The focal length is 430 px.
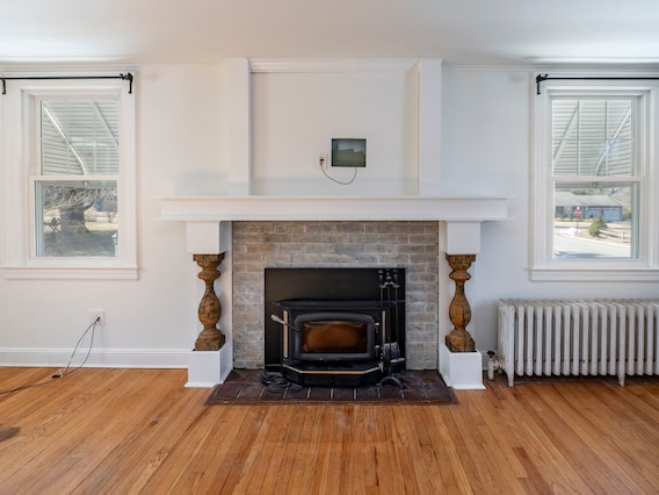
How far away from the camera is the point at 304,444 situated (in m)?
2.33

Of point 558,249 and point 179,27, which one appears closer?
point 179,27

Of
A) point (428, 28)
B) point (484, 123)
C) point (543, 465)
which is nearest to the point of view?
point (543, 465)

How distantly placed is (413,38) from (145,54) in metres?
1.90

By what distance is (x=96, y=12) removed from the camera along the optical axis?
8.16ft

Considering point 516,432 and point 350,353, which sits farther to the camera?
point 350,353

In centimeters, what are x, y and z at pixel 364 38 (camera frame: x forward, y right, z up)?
(282, 23, 136)

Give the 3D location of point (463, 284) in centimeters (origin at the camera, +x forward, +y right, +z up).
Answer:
(310, 97, -26)

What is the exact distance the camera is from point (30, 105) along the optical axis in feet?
11.4

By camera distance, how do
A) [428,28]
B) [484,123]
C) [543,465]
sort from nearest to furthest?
[543,465] → [428,28] → [484,123]

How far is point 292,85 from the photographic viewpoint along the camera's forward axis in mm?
3250

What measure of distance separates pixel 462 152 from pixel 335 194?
102cm

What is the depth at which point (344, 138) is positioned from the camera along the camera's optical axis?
324cm

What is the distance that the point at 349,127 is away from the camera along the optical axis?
10.7ft

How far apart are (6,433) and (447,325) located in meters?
2.87

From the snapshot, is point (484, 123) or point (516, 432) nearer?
point (516, 432)

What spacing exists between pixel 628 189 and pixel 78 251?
4444 millimetres

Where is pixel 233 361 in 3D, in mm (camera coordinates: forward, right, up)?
(3355, -741, -886)

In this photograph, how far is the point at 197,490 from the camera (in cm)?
195

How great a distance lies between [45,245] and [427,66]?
3.31 m

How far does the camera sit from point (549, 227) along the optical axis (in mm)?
3352

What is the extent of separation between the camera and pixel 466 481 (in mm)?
1988

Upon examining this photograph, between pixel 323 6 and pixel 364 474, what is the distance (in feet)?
8.01
